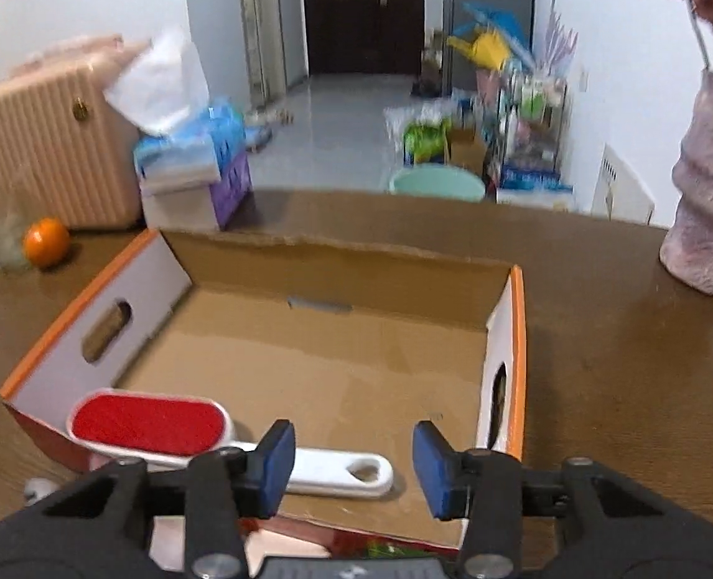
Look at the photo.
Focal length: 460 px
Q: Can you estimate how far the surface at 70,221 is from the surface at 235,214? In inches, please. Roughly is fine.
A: About 9 in.
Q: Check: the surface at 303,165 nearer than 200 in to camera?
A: Yep.
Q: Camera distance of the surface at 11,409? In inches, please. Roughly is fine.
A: About 10 in.
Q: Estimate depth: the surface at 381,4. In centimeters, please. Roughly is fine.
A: About 389 cm.
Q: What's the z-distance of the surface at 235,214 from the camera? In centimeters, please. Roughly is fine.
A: About 56 cm.
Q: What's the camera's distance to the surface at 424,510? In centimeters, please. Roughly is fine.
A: About 26 cm.
